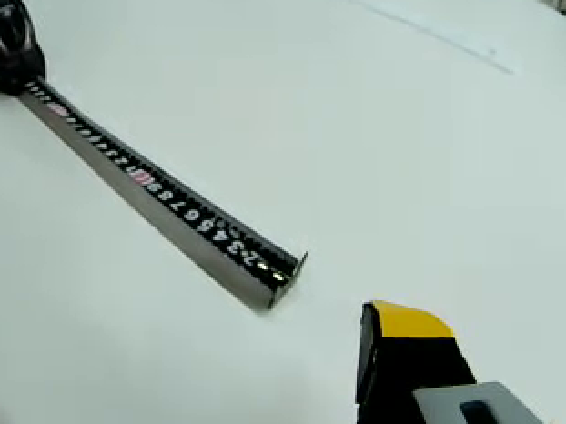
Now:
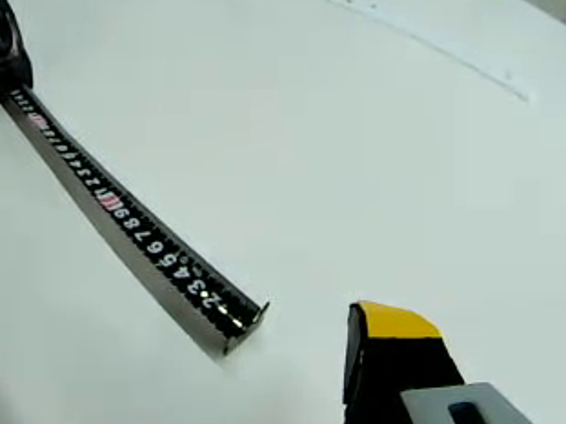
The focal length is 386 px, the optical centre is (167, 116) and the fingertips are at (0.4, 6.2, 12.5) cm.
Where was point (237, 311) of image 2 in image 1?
[277, 266]
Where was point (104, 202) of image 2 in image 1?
[137, 178]
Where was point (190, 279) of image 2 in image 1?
[227, 242]
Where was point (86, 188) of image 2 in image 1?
[116, 167]
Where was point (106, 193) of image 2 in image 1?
[136, 170]
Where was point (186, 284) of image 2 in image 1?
[226, 246]
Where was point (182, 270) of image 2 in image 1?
[220, 233]
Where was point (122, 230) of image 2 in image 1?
[157, 202]
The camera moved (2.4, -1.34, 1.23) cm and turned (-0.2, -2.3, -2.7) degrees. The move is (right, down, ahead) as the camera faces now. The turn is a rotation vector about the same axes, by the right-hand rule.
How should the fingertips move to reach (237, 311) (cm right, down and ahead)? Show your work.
Match in image 1: (277, 266)
Lens distortion: noticeable, but triangulation still works here
Without the rotation = (277, 266) rotated by (0.2, 2.3, 2.7) degrees = (287, 272)
Parallax in x = 287 − 237 = 50 px
Pixels from centre = 287 − 167 = 120 px
Depth = (focal length × move right − pixels from centre × move ahead) / parallax = (386 × 2.4 − 120 × 1.23) / 50 = (926.4 − 147.6) / 50 = 778.8 / 50 = 15.6 cm
Right of the camera ≈ 3.2 cm
Down from the camera ≈ 8.8 cm
Offset = (right, down, depth) − fingertips = (3.2, 8.8, 15.6) − (0.4, 6.2, 12.5) = (2.8, 2.6, 3.1) cm
Between the fingers? no
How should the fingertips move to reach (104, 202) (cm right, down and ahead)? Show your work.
Match in image 1: (137, 178)
Lens distortion: small
Without the rotation = (137, 178) rotated by (0.2, 2.3, 2.7) degrees = (150, 175)
Parallax in x = 150 − 104 = 46 px
Pixels from centre = 150 − 167 = -17 px
Depth = (focal length × move right − pixels from centre × move ahead) / parallax = (386 × 2.4 − (-17) × 1.23) / 46 = (926.4 − (-20.91)) / 46 = 947.31 / 46 = 20.6 cm
Right of the camera ≈ -3.4 cm
Down from the camera ≈ 4.8 cm
Offset = (right, down, depth) − fingertips = (-3.4, 4.8, 20.6) − (0.4, 6.2, 12.5) = (-3.8, -1.4, 8.1) cm
Between the fingers? no
